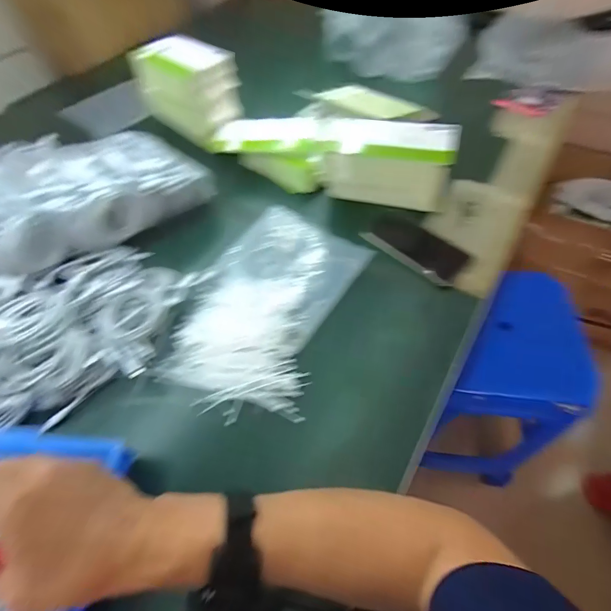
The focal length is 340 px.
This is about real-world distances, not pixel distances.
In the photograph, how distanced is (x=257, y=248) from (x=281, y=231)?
0.194ft

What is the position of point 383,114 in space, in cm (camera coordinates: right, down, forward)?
(14.4, -35.5, 63.2)

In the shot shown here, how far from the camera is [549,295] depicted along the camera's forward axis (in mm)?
654

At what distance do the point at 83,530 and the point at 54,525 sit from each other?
1.8cm

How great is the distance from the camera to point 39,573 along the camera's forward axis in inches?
8.46

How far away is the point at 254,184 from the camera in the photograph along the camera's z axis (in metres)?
0.618

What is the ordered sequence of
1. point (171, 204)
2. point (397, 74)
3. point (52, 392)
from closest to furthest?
point (52, 392) → point (171, 204) → point (397, 74)

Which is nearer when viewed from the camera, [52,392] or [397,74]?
[52,392]

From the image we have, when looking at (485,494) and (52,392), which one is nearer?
(52,392)

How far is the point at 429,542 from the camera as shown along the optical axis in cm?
25.9

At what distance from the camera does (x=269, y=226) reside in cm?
55.2

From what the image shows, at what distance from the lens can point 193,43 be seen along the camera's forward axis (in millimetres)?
601

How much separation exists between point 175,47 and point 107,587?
74.3cm

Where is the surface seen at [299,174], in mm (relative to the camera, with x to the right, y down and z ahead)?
(-10, -226, 588)

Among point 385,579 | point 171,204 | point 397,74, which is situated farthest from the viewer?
point 397,74

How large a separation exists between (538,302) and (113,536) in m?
0.741

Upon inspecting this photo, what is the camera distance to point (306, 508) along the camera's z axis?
27.1cm

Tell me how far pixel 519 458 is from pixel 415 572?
75.2 centimetres

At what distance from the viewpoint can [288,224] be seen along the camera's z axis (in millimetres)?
566

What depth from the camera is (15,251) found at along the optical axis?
0.427 m

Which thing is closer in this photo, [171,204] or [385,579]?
[385,579]

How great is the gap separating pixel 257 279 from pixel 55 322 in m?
0.255

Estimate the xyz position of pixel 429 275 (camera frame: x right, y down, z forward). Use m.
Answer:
(0.177, -0.042, 0.488)
